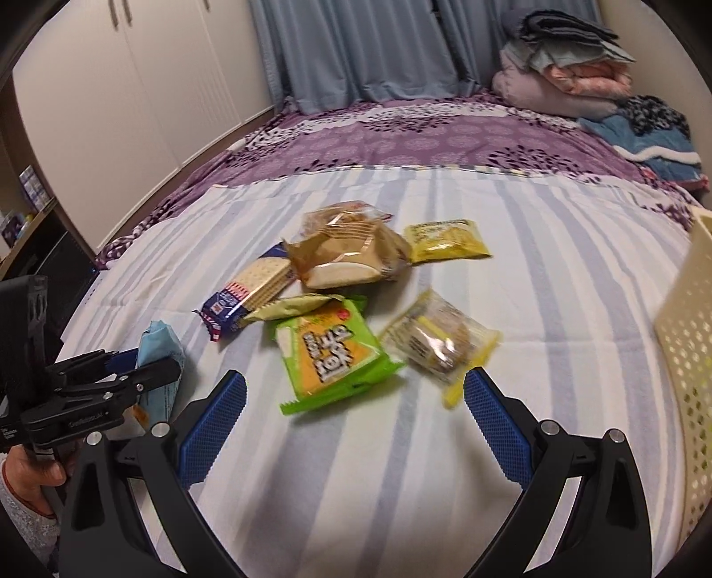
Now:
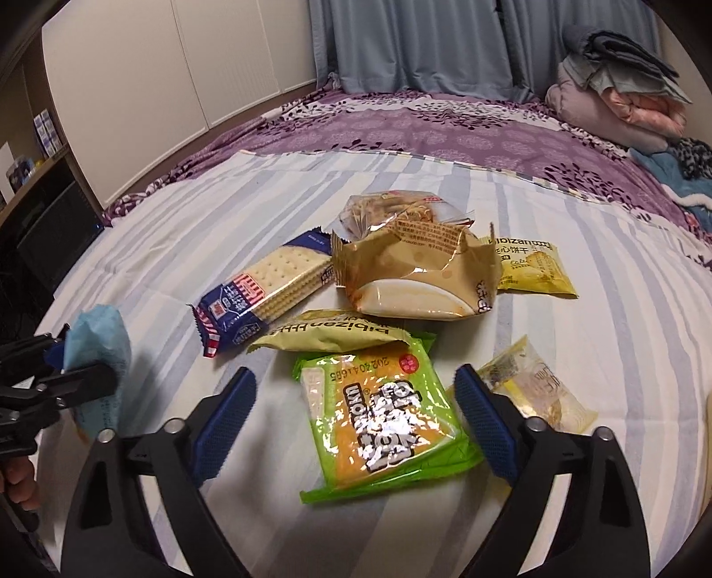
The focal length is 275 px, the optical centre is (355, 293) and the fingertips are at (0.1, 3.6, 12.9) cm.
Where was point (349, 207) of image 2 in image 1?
[304, 222]
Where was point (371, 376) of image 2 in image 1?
[320, 326]
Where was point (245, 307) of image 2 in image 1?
[236, 302]
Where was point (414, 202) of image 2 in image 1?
[347, 209]
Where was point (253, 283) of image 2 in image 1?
[240, 287]
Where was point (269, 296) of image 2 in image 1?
[253, 293]
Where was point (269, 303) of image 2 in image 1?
[252, 298]
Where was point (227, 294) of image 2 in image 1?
[222, 297]
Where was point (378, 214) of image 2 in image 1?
[322, 223]
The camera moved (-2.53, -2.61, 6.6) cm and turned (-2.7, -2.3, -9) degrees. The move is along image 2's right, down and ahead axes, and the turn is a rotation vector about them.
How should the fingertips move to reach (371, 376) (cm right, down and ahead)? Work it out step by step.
Same point in image 1: (320, 326)
Lens distortion: small
With the camera's turn undone = (320, 326) rotated by (2.7, 2.3, 9) degrees = (328, 308)
Disparity in y = 308 - 376 = -68 px
Pixels from centre = 308 - 293 = 15 px
Depth = (focal length * move down - pixels from centre * move ahead) / disparity = (275 * (-2.61) - 15 * 6.6) / (-68) = (-717.75 - 99) / (-68) = -816.75 / (-68) = 12.0 cm
Right of the camera ~ 0.7 cm
Down from the camera ~ 3.8 cm
From the fingertips = (right, down, depth) - fingertips = (0.7, 3.8, 12.0) - (0.1, 3.6, 12.9) = (0.6, 0.2, -0.9) cm
Between the fingers? yes
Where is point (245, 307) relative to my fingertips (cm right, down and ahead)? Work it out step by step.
Same point in image 1: (236, 302)
Lens distortion: small
With the camera's turn undone = (236, 302) rotated by (2.7, 2.3, 9) degrees = (250, 271)
Disparity in y = 271 - 307 = -36 px
Pixels from centre = 271 - 293 = -22 px
Depth = (focal length * move down - pixels from centre * move ahead) / disparity = (275 * (-2.61) - (-22) * 6.6) / (-36) = (-717.75 - (-145.2)) / (-36) = -572.55 / (-36) = 15.9 cm
Right of the camera ~ -6.7 cm
Down from the camera ~ 0.9 cm
From the fingertips = (right, down, depth) - fingertips = (-6.7, 0.9, 15.9) - (0.1, 3.6, 12.9) = (-6.8, -2.7, 3.0) cm
Between the fingers? no
